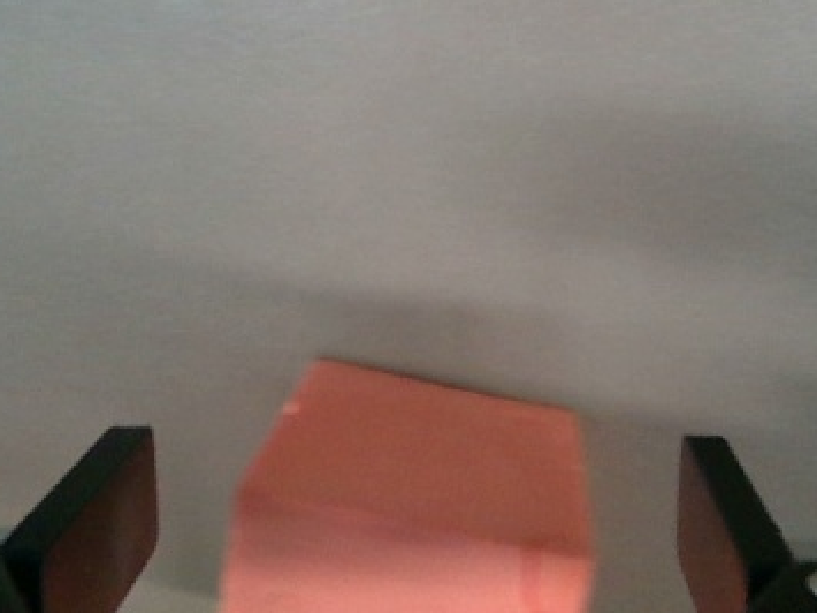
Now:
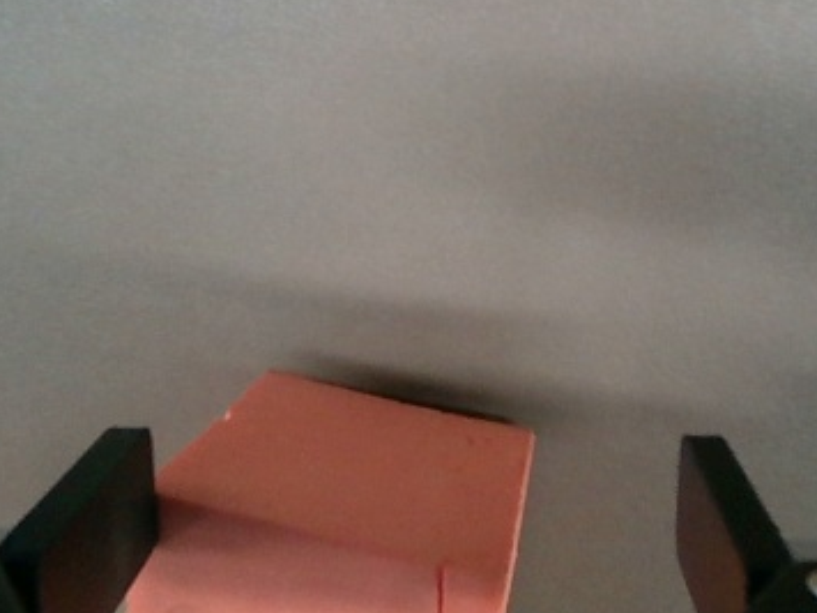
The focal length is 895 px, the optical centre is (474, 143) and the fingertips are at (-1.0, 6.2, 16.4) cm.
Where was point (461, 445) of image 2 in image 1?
[513, 429]
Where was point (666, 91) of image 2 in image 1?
[705, 100]
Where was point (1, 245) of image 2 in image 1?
[65, 233]
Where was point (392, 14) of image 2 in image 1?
[446, 20]
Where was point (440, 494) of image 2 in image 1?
[499, 476]
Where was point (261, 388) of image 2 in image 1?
[315, 373]
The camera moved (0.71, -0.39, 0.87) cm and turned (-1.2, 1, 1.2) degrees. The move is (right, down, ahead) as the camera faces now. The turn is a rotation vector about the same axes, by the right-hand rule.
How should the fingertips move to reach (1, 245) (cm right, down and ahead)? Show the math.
Match in image 1: (65, 233)
Lens distortion: small
With the camera's turn undone = (65, 233) rotated by (1.2, -1, -1.2) degrees = (49, 224)
Shift in x = 49 - 1 = 48 px
Pixels from centre = 49 - 474 = -425 px
Depth = (focal length × move right - pixels from centre × move ahead) / shift = (895 × 0.71 - (-425) × 0.87) / 48 = (635.45 - (-369.75)) / 48 = 1005.2 / 48 = 20.9 cm
Right of the camera = (x - centre x) × depth / focal length = (1 - 474) × 20.9 / 895 = -11.0 cm
Down from the camera = (y - centre y) × depth / focal length = (245 - 143) × 20.9 / 895 = 2.4 cm
From the fingertips = (right, down, depth) - fingertips = (-11.0, 2.4, 20.9) - (-1.0, 6.2, 16.4) = (-10.0, -3.8, 4.5) cm
If I closed now, would that point be between the fingertips? no
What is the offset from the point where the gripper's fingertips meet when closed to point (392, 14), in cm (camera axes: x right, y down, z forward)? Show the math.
Match in image 1: (446, 20)
Lens distortion: small
With the camera's turn undone = (446, 20) rotated by (1.2, -1, -1.2) degrees = (427, 2)
Shift in x = 427 - 392 = 35 px
Pixels from centre = 427 - 474 = -47 px
Depth = (focal length × move right - pixels from centre × move ahead) / shift = (895 × 0.71 - (-47) × 0.87) / 35 = (635.45 - (-40.89)) / 35 = 676.34 / 35 = 19.3 cm
Right of the camera = (x - centre x) × depth / focal length = (392 - 474) × 19.3 / 895 = -1.8 cm
Down from the camera = (y - centre y) × depth / focal length = (14 - 143) × 19.3 / 895 = -2.8 cm
From the fingertips = (right, down, depth) - fingertips = (-1.8, -2.8, 19.3) - (-1.0, 6.2, 16.4) = (-0.8, -9.0, 2.9) cm
If I closed now, would that point be between the fingertips? no
